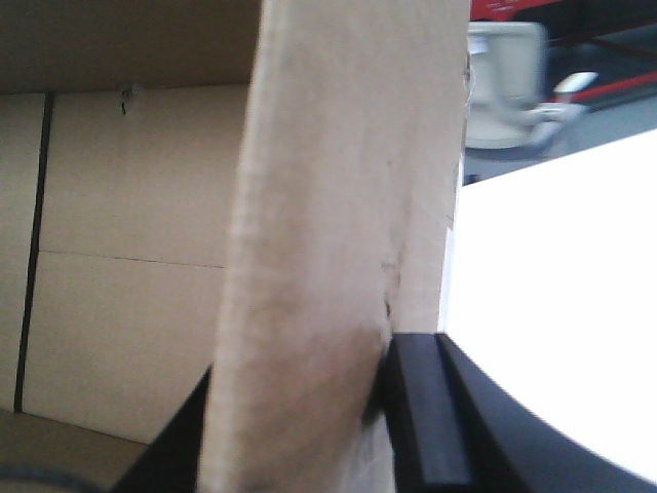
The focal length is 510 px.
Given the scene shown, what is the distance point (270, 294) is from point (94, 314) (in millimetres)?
381

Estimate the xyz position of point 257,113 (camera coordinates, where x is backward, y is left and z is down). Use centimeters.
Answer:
(-6.2, 0.9, -1.4)

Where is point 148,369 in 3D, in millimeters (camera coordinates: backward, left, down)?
(-370, 130, 101)

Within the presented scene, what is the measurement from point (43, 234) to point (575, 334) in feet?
1.758

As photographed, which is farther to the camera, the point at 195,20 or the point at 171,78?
the point at 171,78

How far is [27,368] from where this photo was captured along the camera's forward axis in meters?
0.411

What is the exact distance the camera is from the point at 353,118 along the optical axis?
8.5cm

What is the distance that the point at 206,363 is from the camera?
1.167 ft

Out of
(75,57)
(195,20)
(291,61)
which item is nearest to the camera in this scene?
(291,61)

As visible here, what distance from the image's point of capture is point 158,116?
0.393m

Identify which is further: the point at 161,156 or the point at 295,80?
the point at 161,156

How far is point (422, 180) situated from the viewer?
0.498 feet

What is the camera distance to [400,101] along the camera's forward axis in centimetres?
11.6

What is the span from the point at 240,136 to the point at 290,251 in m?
0.317

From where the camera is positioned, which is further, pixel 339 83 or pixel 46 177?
pixel 46 177

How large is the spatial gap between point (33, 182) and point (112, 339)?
15.4 centimetres

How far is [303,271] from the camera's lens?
6.7 centimetres

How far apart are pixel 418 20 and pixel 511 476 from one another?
10.0 centimetres

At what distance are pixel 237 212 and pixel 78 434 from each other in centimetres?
39.0

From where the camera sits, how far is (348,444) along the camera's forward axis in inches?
3.41

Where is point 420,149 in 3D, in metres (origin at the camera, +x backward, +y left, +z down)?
(-0.144, -0.026, -0.022)

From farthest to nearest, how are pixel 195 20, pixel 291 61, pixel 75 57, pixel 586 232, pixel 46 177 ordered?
pixel 586 232 > pixel 46 177 > pixel 75 57 > pixel 195 20 > pixel 291 61

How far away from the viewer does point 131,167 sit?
39.9cm
